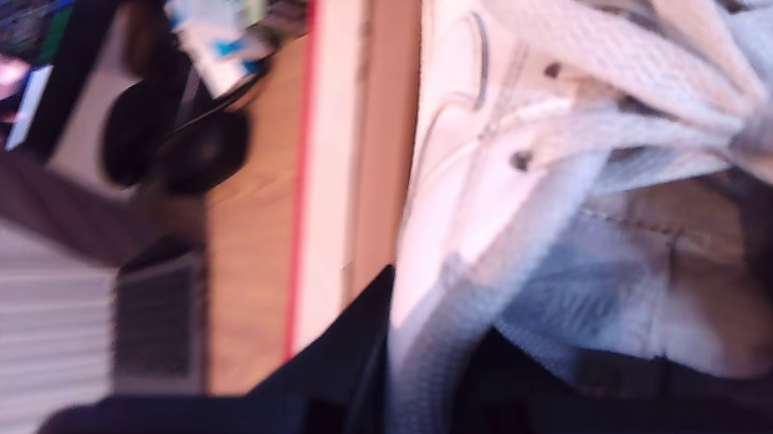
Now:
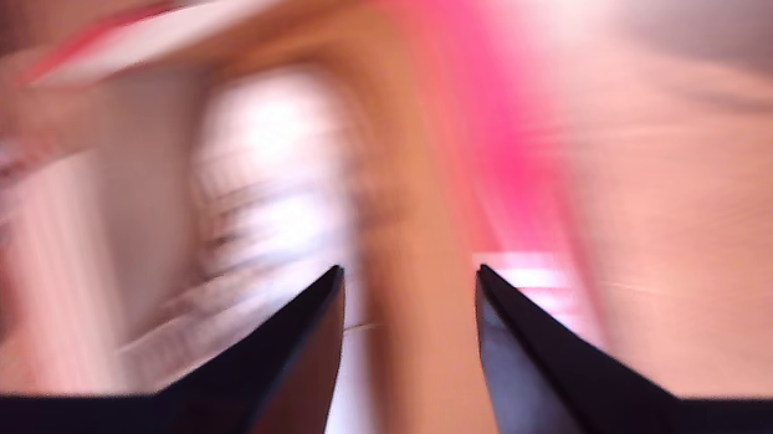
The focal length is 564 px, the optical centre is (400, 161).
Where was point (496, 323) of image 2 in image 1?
on the gripper
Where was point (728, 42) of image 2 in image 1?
out of view
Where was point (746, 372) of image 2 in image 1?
out of view
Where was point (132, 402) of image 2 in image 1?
on the gripper
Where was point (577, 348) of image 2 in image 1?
on the gripper
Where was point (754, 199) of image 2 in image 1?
out of view
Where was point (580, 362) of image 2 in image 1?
on the gripper
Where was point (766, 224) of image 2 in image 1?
out of view
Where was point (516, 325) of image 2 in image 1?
on the gripper
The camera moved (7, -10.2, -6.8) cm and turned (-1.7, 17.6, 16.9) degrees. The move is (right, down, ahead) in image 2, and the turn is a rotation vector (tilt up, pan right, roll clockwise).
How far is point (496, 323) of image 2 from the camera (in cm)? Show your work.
Same point in image 1: it moves with the camera, so can't triangulate
Depth by eye ≈ 10.9 cm
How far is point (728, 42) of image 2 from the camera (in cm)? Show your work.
Same point in image 1: out of view, so can't triangulate
Depth by eye ≈ 23.6 cm
